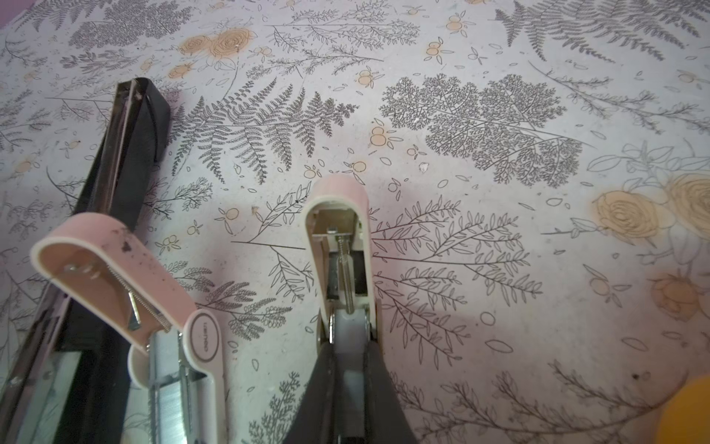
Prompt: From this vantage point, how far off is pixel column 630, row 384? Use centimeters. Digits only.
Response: 10.3

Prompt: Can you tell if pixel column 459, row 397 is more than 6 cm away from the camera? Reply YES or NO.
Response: YES

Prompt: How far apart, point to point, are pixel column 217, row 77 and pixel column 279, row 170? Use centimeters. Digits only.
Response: 12.7

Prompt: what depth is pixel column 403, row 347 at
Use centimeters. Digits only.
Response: 11.9

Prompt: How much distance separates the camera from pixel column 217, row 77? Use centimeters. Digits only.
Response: 22.8

